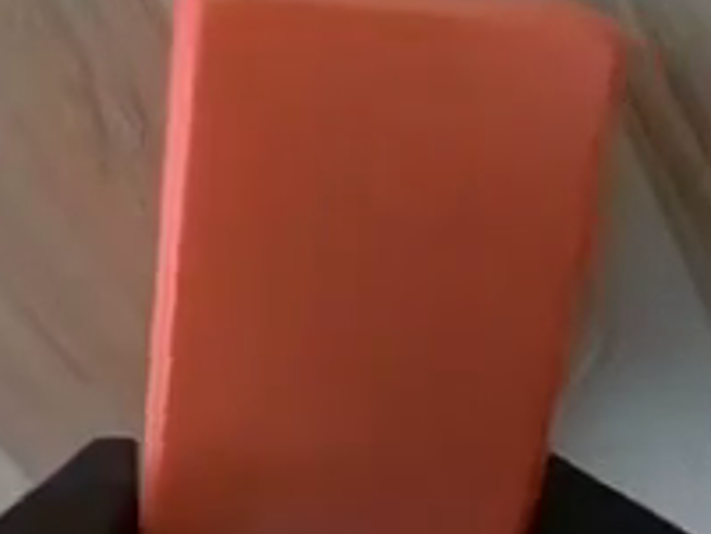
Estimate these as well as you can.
- foreground pick, the orange-red block at (362, 358) vs pixel (673, 394): The orange-red block at (362, 358).
- the orange-red block at (362, 358) to pixel (203, 351) straight line: 0.011 metres.
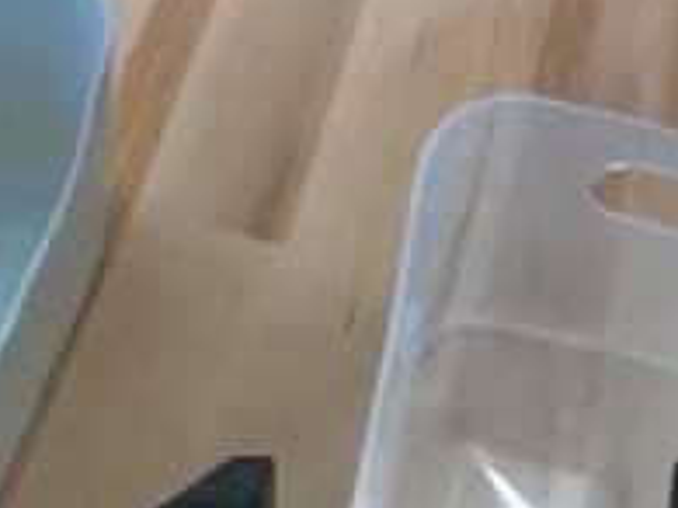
- foreground pick, the opaque white tray at (19, 71) vs pixel (175, 22): The opaque white tray at (19, 71).
- pixel (92, 210) to the opaque white tray at (19, 71) straight line: 0.040 metres.
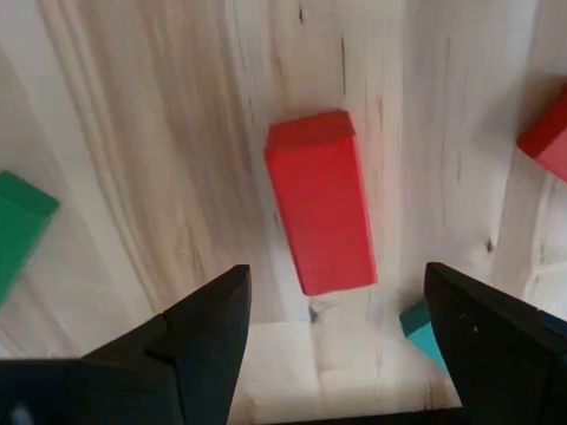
- foreground pick, pixel (281, 215) vs pixel (543, 345): Pixel (543, 345).
- the red block at (320, 202) to pixel (543, 345) straight line: 0.080 metres.
